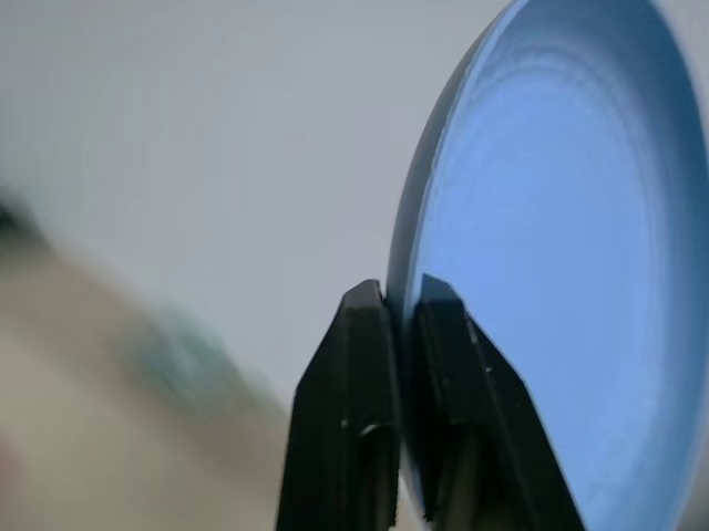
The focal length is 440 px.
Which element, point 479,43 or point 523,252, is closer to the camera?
point 479,43

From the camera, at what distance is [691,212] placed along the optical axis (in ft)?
0.628

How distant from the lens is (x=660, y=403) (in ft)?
0.602

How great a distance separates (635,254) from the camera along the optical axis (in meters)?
0.184

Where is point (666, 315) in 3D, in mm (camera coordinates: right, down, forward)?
(142, 23, 193)

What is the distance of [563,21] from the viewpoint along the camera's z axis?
0.429 ft

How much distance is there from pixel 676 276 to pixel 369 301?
18.5cm

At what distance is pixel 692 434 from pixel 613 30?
0.542 feet

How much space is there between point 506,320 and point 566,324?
0.130 ft

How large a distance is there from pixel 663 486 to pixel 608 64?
0.163 m

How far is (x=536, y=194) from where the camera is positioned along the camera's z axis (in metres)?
0.143

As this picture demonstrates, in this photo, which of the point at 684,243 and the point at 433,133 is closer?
the point at 433,133

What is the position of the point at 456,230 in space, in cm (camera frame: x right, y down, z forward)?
(2.9, -0.9, 11.8)

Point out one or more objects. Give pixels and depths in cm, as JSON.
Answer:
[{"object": "blue plate", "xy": [553, 277], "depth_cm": 15.1}]

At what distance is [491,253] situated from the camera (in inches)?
5.05

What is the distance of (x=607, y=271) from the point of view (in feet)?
0.570

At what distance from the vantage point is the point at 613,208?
6.80 inches

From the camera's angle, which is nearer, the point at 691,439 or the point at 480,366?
the point at 480,366
